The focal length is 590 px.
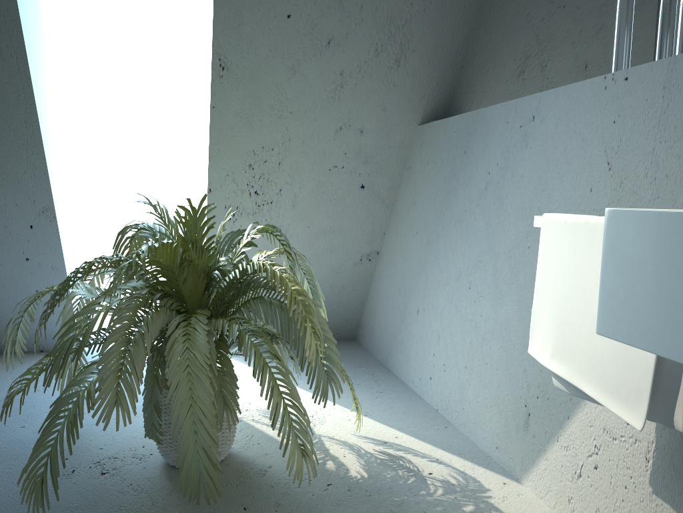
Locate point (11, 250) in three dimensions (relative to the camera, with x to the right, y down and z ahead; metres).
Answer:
(-1.54, -0.03, 2.76)

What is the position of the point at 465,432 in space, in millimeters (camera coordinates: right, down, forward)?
(475, 675, 2271)

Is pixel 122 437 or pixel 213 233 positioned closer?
pixel 122 437

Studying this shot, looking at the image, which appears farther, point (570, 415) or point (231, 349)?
point (231, 349)

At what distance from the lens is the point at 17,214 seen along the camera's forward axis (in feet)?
8.63

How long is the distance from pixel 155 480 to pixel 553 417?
1230 millimetres

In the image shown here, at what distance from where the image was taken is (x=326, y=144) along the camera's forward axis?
2.69 m

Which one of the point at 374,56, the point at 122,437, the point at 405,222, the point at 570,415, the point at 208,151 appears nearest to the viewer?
the point at 570,415

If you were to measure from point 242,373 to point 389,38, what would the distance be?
1.72 meters

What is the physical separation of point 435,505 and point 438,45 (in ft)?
5.81

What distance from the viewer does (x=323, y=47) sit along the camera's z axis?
7.79 feet

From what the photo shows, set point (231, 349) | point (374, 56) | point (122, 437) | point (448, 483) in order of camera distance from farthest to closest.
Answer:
1. point (231, 349)
2. point (374, 56)
3. point (122, 437)
4. point (448, 483)

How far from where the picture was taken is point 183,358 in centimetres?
166

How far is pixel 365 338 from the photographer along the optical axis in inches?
138

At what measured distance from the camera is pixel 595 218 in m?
1.25

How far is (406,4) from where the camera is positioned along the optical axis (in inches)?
91.4

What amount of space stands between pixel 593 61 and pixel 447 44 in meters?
0.85

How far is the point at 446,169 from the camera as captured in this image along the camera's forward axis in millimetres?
2426

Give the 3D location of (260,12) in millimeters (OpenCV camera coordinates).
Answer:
(-306, -921, 2234)

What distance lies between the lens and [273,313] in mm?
1793

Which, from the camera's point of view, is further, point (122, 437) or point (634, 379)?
point (122, 437)

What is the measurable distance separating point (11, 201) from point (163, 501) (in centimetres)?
158

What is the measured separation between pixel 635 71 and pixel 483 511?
1.25 meters
